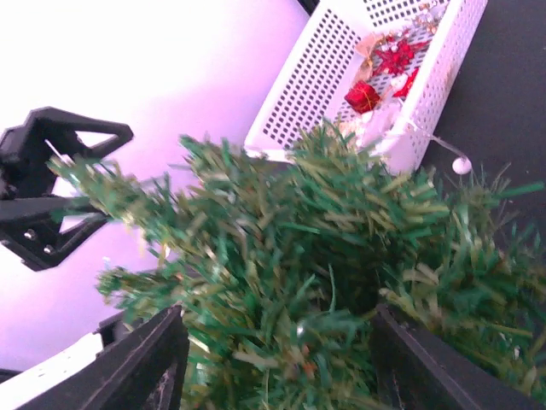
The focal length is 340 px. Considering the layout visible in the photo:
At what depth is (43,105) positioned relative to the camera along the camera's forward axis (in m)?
0.580

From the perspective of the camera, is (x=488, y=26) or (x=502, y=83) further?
(x=488, y=26)

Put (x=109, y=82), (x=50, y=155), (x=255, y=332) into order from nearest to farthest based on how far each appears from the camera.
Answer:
(x=255, y=332), (x=50, y=155), (x=109, y=82)

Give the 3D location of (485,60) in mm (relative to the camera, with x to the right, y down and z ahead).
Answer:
(258, -175, 396)

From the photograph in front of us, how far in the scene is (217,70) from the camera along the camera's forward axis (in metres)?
0.735

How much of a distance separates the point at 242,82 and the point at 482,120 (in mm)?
540

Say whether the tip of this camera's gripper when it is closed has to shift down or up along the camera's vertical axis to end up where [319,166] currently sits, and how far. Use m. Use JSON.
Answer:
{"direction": "up", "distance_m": 0.047}

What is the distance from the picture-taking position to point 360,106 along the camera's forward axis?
482 mm

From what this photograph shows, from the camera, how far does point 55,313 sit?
66.0 centimetres

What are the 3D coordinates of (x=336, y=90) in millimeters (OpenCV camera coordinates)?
(113, -195, 560)

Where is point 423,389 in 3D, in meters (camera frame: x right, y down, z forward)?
(0.030, 0.035, 0.063)

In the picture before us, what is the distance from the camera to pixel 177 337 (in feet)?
0.280

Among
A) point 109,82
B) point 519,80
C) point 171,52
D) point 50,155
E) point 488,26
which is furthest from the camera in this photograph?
point 171,52

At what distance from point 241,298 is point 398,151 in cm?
27.7

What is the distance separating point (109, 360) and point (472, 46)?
1.685 feet

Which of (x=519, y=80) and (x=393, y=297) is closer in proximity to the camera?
(x=393, y=297)

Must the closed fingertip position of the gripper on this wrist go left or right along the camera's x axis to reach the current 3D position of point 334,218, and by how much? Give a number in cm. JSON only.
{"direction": "right", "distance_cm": 2.1}

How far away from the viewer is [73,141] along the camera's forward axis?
0.318m

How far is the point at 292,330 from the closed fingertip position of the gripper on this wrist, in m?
0.013

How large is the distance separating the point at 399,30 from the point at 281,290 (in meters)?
0.551

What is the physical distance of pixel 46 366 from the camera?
0.383 m

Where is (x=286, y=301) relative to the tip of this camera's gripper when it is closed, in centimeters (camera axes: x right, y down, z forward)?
(0.3, -0.1, 1.7)

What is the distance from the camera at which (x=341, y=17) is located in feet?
1.850

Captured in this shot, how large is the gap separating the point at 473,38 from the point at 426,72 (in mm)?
185

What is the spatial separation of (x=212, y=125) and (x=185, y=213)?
676mm

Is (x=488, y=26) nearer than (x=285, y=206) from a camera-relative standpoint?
No

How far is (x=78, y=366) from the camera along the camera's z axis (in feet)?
1.237
